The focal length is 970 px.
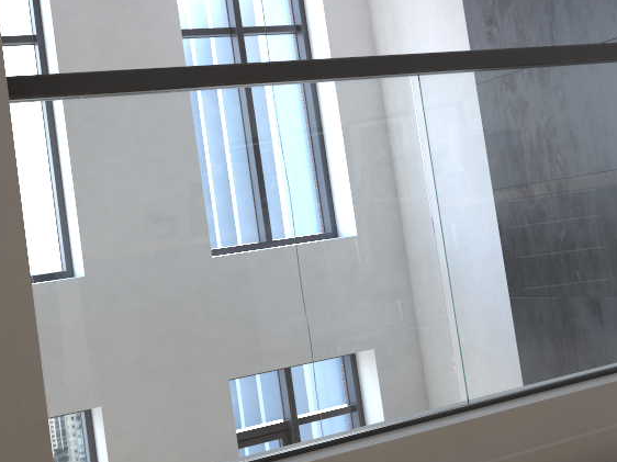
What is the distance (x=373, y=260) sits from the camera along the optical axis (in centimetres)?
236

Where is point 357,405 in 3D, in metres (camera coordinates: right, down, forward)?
(0.11, 0.41, 2.32)

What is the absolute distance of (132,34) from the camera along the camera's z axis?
742cm

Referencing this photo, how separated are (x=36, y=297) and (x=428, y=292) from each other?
3.12 ft

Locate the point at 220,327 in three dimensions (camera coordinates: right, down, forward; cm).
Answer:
(-20, 21, 218)

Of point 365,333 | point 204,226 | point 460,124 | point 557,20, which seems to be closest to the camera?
point 204,226

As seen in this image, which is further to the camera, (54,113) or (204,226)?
(204,226)

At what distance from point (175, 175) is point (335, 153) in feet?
1.34

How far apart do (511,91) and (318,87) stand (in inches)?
22.6

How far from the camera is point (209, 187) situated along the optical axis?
7.19ft

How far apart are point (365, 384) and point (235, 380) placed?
0.33 metres

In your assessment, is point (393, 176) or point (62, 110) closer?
point (62, 110)

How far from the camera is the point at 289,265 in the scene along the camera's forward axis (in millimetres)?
2268

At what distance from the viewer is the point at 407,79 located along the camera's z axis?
2.44m

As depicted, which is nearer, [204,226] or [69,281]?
[69,281]

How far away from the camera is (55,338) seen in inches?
79.8

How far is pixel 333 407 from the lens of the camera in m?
2.29

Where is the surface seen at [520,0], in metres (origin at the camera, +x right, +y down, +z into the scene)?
(1.35, -1.47, 6.12)

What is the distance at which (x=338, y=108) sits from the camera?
2.35 metres

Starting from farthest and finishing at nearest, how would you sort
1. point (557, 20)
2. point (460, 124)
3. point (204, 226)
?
point (557, 20), point (460, 124), point (204, 226)

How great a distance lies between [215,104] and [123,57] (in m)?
5.41

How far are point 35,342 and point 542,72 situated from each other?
152 cm

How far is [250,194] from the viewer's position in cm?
223
